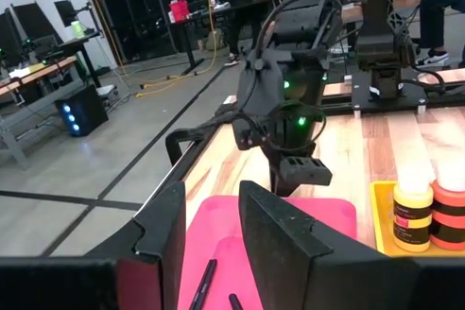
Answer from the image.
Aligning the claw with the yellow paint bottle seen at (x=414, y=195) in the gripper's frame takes 8.6 inches to the right and 3.9 inches down.
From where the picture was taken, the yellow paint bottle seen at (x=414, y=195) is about 12.1 inches away.
